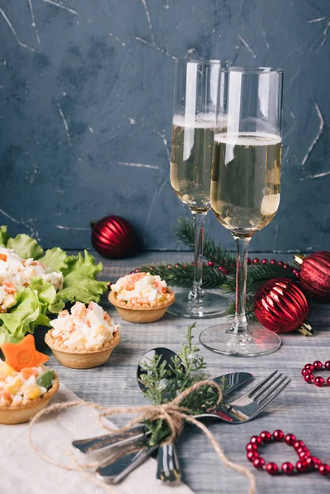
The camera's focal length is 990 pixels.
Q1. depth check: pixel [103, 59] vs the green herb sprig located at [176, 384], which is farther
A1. Pixel [103, 59] is farther.

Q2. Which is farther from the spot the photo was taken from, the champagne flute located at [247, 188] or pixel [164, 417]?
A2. Looks like the champagne flute located at [247, 188].

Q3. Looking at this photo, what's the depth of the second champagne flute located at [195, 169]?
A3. Maybe 85.9 centimeters.

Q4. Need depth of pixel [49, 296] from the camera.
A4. Approximately 81.5 centimeters.

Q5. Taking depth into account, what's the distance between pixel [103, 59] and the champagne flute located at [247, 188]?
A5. Looks like 36.2 centimeters.

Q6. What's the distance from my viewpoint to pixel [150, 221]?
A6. Looks like 111.5 centimeters.

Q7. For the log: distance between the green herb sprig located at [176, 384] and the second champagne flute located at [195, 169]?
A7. That's roughly 23.3 centimeters.

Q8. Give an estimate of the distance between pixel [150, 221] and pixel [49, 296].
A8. About 31.8 centimeters.

